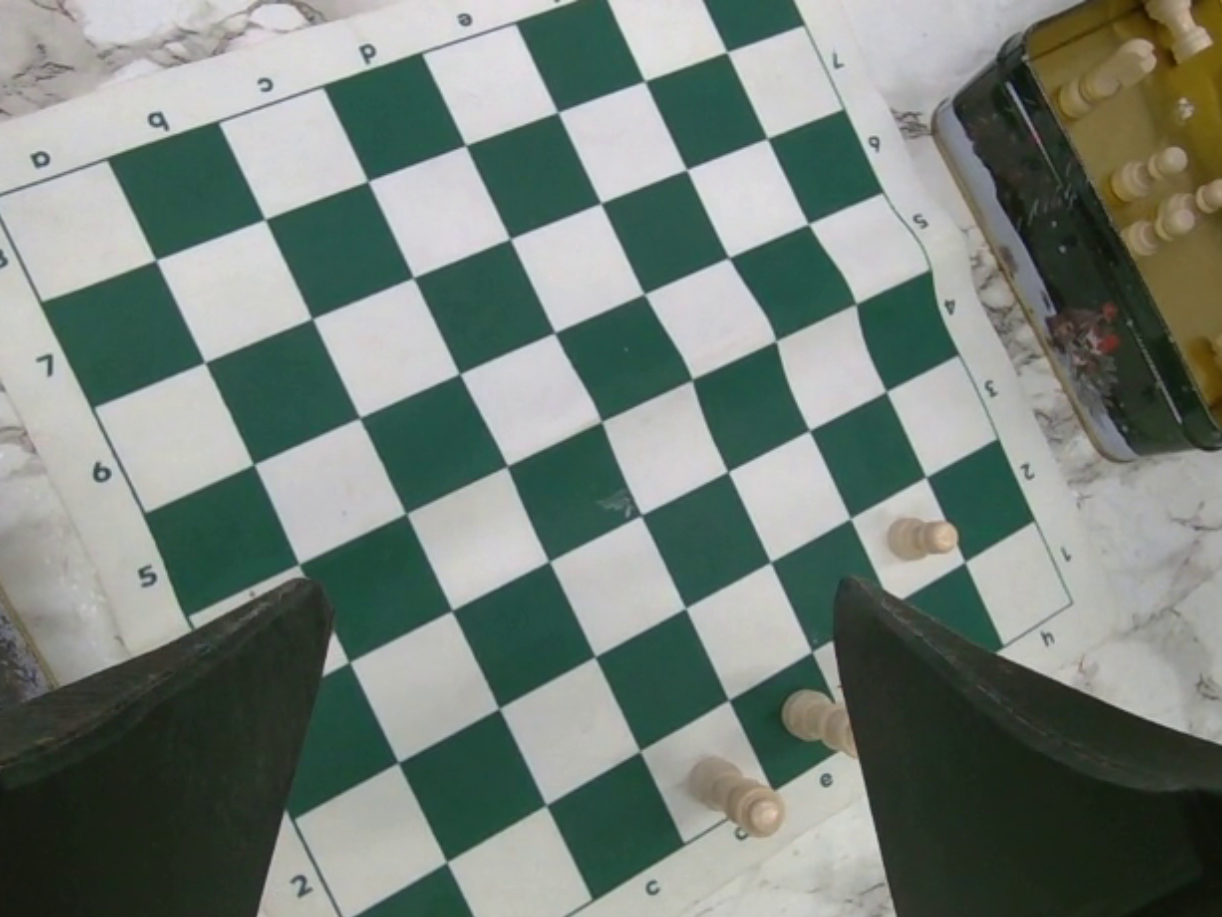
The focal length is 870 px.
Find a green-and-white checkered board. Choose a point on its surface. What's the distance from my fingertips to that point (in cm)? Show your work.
Where the fingertips would meet: at (577, 598), depth ~ 14.9 cm
Green-and-white checkered board: at (473, 327), depth ~ 30.2 cm
Forward = object depth - fingertip depth = 30.2 - 14.9 = 15.3 cm
Right of the fingertips ~ -4.4 cm
Down from the fingertips ~ -7.5 cm
Straight-line distance = sqrt(forward**2 + right**2 + down**2) = sqrt(15.3**2 + (-4.4)**2 + (-7.5)**2) = 17.6 cm
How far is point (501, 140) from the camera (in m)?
0.310
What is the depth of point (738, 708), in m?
0.312
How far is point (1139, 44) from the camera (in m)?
0.331
